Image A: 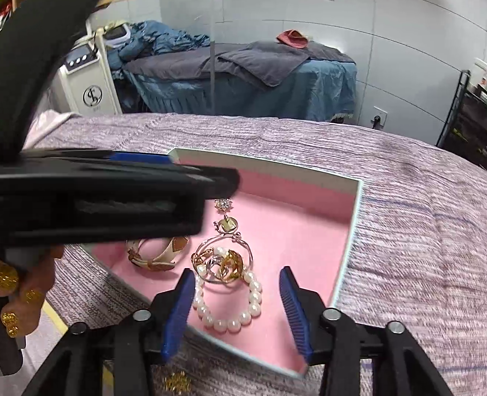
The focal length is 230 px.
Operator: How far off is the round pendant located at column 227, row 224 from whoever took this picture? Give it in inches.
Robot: 8
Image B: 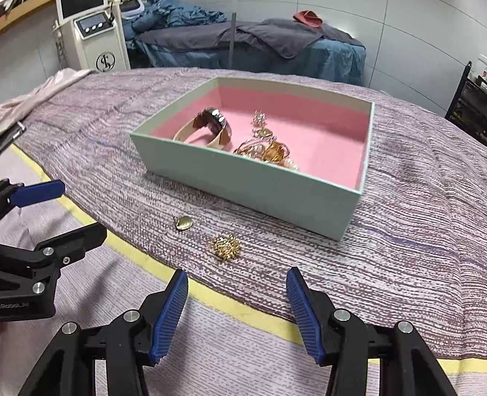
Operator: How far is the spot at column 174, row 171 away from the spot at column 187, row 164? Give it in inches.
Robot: 1
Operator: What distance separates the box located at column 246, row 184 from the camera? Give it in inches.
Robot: 6
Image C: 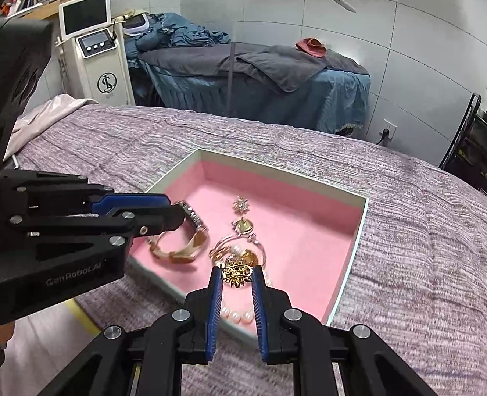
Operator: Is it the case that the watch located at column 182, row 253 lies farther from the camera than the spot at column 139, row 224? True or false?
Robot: True.
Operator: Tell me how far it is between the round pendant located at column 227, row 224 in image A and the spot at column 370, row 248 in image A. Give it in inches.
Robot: 5
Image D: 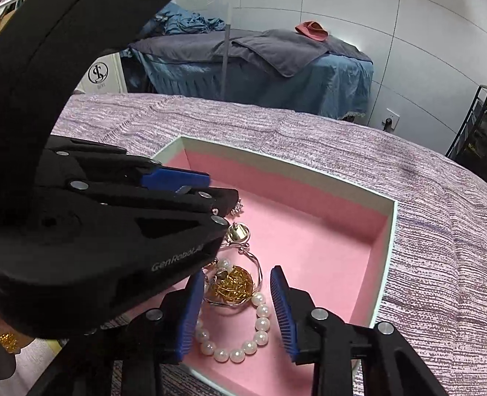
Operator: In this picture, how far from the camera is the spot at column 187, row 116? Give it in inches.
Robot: 13
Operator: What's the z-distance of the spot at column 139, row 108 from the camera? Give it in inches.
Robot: 14
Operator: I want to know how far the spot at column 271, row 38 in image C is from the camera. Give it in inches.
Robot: 52
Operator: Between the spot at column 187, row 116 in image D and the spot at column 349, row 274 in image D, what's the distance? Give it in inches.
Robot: 12
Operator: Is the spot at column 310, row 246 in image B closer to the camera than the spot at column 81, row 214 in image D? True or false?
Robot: False.
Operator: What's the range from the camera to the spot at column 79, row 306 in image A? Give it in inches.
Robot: 6
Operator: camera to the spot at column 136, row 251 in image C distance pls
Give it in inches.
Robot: 8
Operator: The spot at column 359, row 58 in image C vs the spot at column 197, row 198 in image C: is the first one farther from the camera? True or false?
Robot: True.
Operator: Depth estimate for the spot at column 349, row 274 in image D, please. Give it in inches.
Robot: 6
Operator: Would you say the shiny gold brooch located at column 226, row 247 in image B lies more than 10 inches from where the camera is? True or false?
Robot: False.
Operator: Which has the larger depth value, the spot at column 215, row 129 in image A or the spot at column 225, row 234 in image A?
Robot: spot at column 215, row 129 in image A
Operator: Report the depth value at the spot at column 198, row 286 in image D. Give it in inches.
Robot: 4
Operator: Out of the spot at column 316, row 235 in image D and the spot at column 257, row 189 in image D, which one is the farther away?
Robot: spot at column 257, row 189 in image D
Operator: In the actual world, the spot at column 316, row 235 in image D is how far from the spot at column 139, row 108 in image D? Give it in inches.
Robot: 15
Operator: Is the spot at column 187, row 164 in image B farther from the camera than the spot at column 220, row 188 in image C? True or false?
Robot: False.
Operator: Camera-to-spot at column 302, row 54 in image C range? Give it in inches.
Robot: 27
